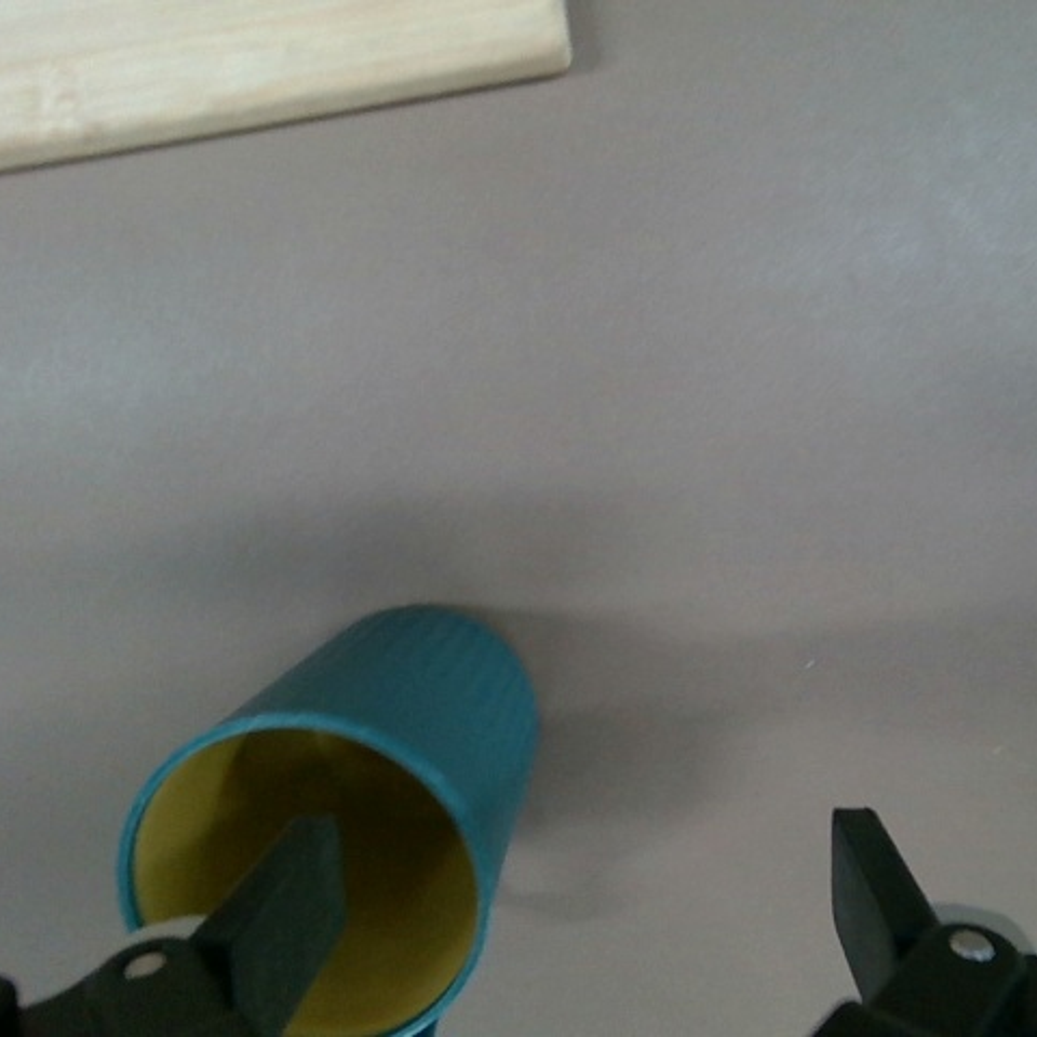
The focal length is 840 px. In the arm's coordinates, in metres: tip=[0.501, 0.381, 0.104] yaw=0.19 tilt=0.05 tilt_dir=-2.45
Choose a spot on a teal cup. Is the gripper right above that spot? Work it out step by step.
Teal cup: at (400, 733)
Going straight down, the gripper lands at: (621, 663)
Offset right in the picture ≈ -0.041 m
Offset up in the picture ≈ 0.014 m (as if seen from straight overhead; perspective puts the point's pixel below the landing spot)
Picture right, in the arm's axes = (cos(yaw), sin(yaw)) = (cos(0.19), sin(0.19)) = (0.982, 0.189)
Picture up, in the arm's axes = (-sin(yaw), cos(yaw)) = (-0.189, 0.982)
Move = offset right · picture right + offset up · picture up = -0.041 · (0.982, 0.189) + 0.014 · (-0.189, 0.982) = (-0.043, 0.006) m
New position = tip + move = (0.501, 0.381) + (-0.043, 0.006) = (0.458, 0.387) m
Length of the move = √((-0.043)² + 0.006²) = 0.043 m
Lined up (within 0.02 m)? 0.043 ≥ 0.02, so no
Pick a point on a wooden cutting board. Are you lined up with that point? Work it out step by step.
Wooden cutting board: at (55, 81)
Going straight down, the gripper lands at: (621, 663)
Offset right in the picture ≈ -0.151 m
Offset up in the picture ≈ 0.172 m
Picture right, in the arm's axes = (cos(yaw), sin(yaw)) = (cos(0.19), sin(0.19)) = (0.982, 0.189)
Picture up, in the arm's axes = (-sin(yaw), cos(yaw)) = (-0.189, 0.982)
Move = offset right · picture right + offset up · picture up = -0.151 · (0.982, 0.189) + 0.172 · (-0.189, 0.982) = (-0.181, 0.140) m
New position = tip + move = (0.501, 0.381) + (-0.181, 0.140) = (0.320, 0.521) m
Length of the move = √((-0.181)² + 0.140²) = 0.229 m
Lined up (within 0.02 m)? 0.229 ≥ 0.02, so no
